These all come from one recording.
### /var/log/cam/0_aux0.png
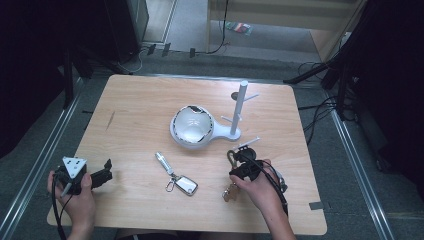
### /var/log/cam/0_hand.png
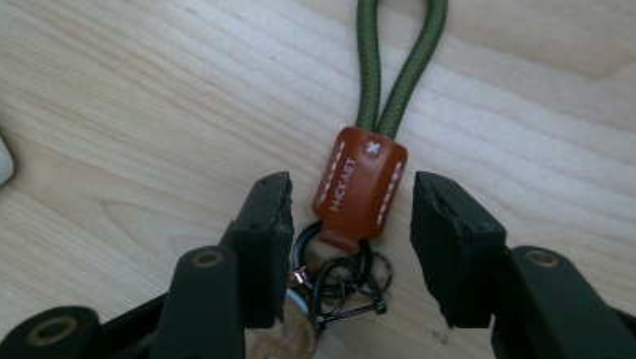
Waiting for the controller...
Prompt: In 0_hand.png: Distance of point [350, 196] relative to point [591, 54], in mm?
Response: Roughly 97 millimeters

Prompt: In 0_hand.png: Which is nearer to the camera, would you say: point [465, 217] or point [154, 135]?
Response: Point [465, 217]

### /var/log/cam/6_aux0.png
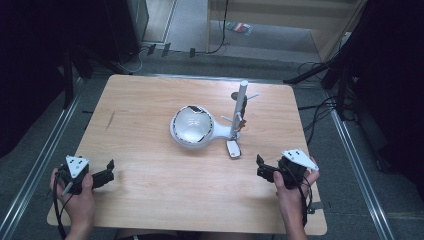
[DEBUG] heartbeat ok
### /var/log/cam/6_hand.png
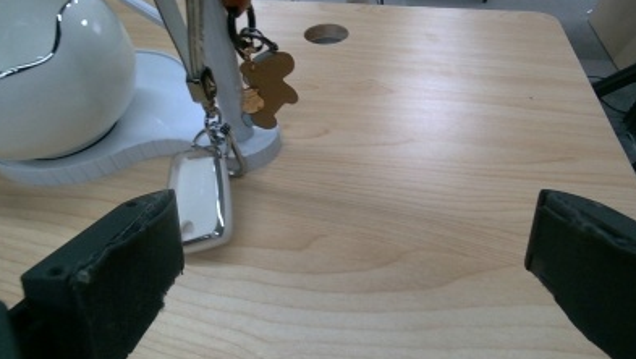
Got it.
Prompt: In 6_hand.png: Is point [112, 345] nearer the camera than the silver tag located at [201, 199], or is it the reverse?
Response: Point [112, 345]

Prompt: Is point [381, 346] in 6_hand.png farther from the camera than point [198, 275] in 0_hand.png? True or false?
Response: True

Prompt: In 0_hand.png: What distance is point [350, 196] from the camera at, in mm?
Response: Roughly 115 millimeters

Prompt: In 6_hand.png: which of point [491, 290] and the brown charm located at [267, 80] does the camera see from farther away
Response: The brown charm located at [267, 80]

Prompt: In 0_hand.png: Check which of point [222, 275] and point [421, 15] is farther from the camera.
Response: Point [421, 15]

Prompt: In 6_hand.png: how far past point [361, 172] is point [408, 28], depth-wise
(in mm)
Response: Roughly 141 millimeters

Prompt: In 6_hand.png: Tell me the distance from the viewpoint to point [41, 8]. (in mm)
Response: Roughly 255 millimeters

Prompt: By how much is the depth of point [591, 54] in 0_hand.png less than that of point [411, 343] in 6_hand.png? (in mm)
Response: 51 millimeters

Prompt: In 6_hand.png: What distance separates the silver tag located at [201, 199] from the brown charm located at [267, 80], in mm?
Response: Roughly 86 millimeters

